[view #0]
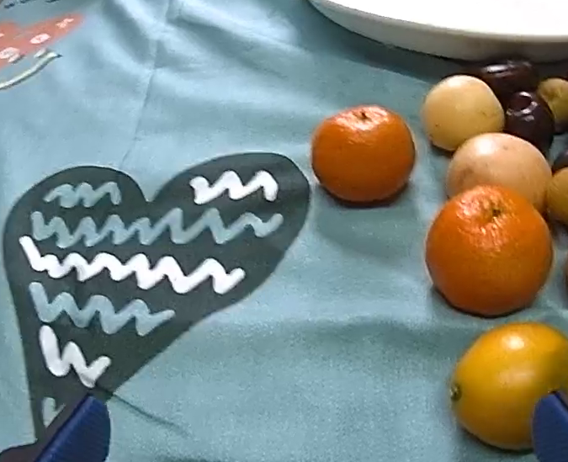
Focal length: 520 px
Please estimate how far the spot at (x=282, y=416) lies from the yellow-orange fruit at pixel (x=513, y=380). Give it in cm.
around 7.3 cm

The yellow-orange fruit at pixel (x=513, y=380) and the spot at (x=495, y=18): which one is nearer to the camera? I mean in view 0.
the yellow-orange fruit at pixel (x=513, y=380)

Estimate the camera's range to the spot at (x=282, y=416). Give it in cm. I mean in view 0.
around 15.9 cm

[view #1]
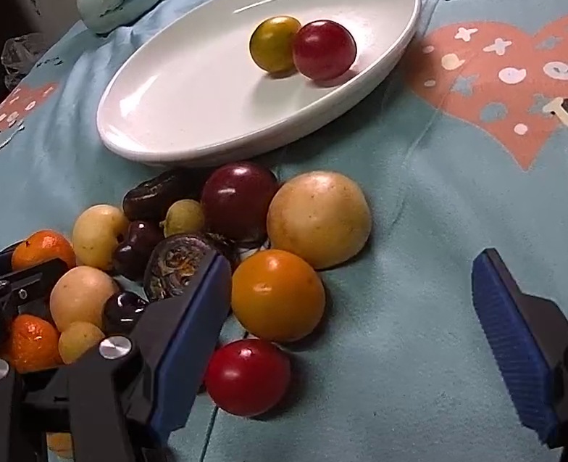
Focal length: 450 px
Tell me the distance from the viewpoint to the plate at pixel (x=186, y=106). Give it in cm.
around 32.6 cm

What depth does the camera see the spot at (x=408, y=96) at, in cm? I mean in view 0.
around 27.2 cm

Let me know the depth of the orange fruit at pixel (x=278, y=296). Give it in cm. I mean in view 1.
around 16.7 cm

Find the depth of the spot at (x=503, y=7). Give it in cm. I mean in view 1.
around 26.3 cm

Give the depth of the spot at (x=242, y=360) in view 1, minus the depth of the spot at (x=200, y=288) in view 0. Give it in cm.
-3.8 cm

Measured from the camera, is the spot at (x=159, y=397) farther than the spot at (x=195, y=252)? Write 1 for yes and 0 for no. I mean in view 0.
0

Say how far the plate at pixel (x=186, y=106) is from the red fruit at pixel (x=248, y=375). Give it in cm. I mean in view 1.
around 23.0 cm

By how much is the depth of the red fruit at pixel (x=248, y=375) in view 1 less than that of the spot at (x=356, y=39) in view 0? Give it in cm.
16.5 cm

